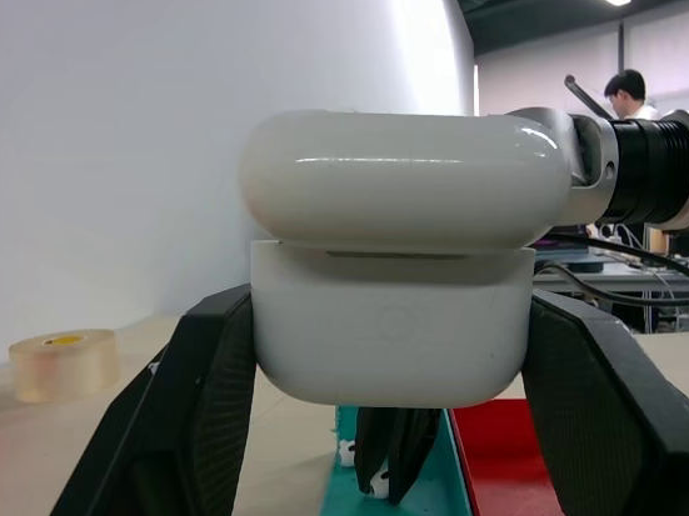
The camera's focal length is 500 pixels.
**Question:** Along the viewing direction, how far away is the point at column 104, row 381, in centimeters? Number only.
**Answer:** 55.0

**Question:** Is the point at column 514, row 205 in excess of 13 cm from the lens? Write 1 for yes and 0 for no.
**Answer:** 0

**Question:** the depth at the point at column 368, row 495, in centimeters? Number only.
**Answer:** 28.8

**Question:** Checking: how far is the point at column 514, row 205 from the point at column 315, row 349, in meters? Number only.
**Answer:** 0.041

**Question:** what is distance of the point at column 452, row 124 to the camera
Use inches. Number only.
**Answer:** 2.9

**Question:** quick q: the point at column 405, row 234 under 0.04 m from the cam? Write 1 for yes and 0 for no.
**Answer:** 0

